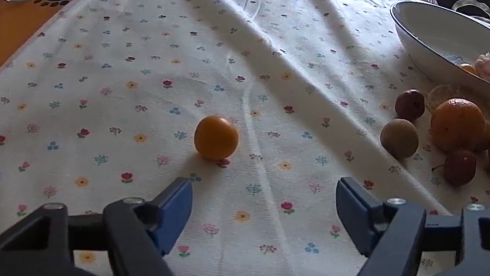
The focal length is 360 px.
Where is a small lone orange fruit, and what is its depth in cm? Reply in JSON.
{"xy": [216, 137], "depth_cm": 20.3}
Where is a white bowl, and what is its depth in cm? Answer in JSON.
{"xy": [461, 46], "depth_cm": 42.5}
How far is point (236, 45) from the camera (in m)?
0.322
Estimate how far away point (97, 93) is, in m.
0.233
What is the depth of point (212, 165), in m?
0.207
